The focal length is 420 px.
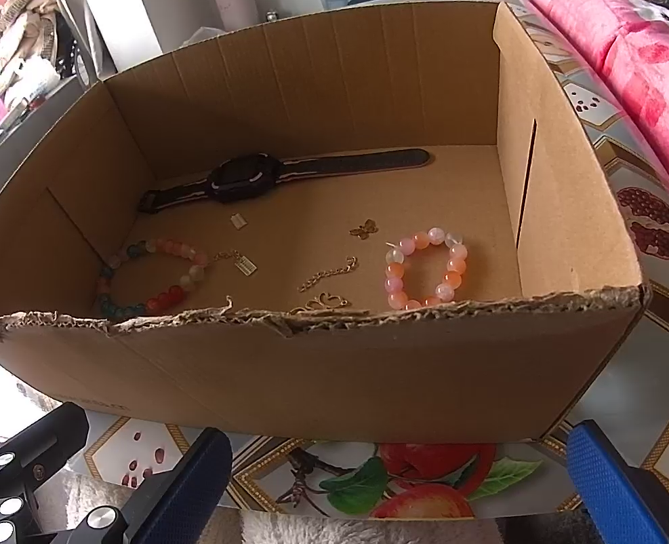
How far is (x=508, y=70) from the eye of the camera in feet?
0.657

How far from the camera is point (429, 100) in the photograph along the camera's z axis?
262mm

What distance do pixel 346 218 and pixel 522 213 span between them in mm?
109

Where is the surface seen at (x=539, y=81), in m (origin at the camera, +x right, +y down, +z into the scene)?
(0.079, -0.080, 0.142)

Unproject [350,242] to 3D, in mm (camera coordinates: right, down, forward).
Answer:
(9, -17, 247)

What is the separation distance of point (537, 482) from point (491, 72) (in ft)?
0.783

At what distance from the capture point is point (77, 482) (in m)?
0.218

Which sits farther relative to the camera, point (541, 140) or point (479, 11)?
point (479, 11)

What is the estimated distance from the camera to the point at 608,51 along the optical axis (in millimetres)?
361

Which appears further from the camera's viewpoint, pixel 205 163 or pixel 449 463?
pixel 205 163

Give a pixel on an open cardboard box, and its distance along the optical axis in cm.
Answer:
(299, 369), 10.5 cm

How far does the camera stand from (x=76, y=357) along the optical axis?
129 mm

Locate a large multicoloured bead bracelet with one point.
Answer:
(157,281)

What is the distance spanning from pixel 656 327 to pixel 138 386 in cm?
24.0

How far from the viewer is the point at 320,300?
0.226 metres

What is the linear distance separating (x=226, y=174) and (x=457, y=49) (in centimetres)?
18.2

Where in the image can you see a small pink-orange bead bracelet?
[426,268]

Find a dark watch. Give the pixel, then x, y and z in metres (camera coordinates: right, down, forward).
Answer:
(245, 180), at (-0.064, -0.065, 0.287)

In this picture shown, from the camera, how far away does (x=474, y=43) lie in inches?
8.75

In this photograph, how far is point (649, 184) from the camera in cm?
22.0

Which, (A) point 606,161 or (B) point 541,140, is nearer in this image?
(B) point 541,140
